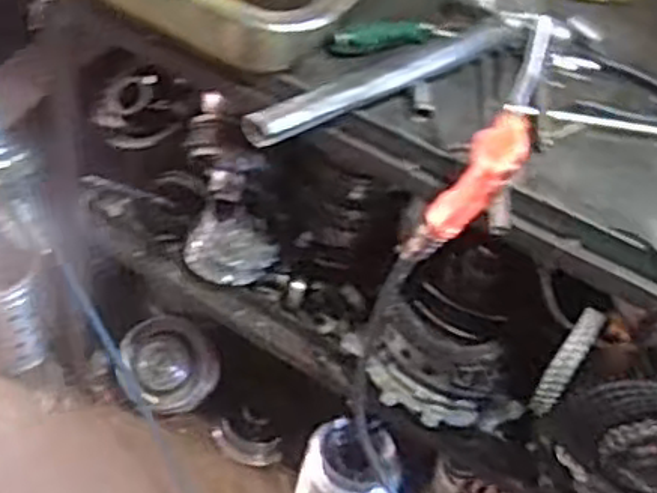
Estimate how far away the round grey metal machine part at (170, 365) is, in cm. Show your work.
Edges: (147, 318), (197, 410)
Actual size ≈ 17.8 cm
Size in the image = √((197 - 147)² + (410 - 318)²) = 105 px
Focal length ≈ 900 px
Depth = focal length × actual size / size in the image = 900 × 17.8 / 105 = 152.6 cm
